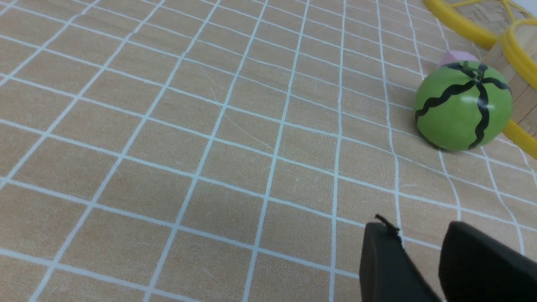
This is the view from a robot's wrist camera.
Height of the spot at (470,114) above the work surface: 1.9 inches.
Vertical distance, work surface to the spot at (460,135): 1.2 inches.
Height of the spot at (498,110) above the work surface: 2.2 inches.
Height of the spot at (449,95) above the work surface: 2.1 inches.
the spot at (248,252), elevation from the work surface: 0.0 inches.
